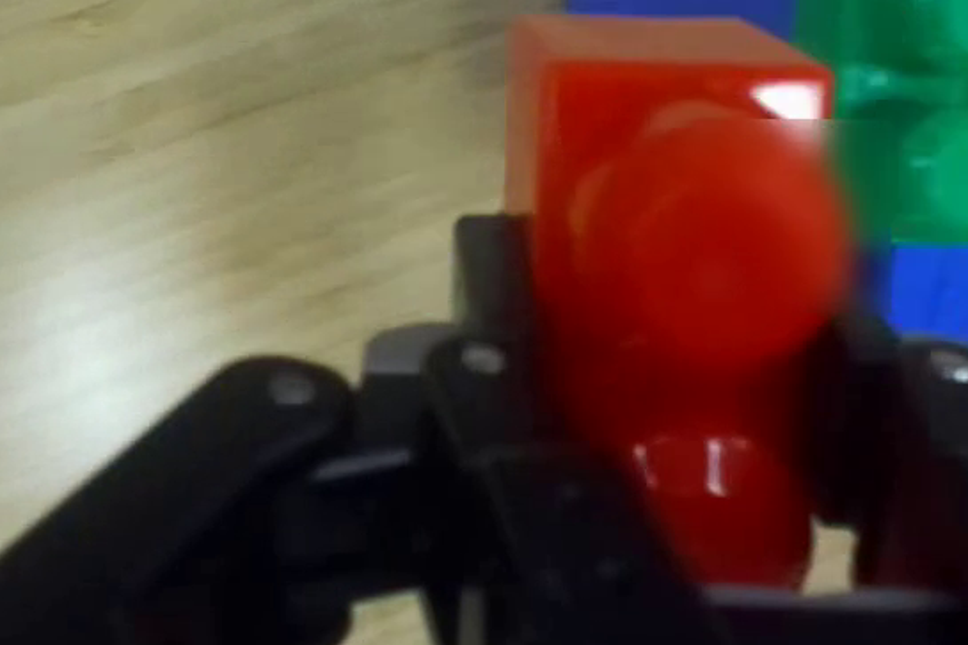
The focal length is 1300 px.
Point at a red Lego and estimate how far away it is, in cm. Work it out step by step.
Location: (668, 166)
Endpoints: (537, 297), (839, 304)
Size in pixels = √((839 − 537)² + (304 − 297)²) = 302 px
Actual size ≈ 3.2 cm
Distance from the camera = focal length × actual size ÷ size in pixels = 1300 × 3.2 ÷ 302 = 13.8 cm
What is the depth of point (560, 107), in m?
0.149
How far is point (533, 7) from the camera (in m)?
0.361
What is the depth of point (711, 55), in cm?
15.1
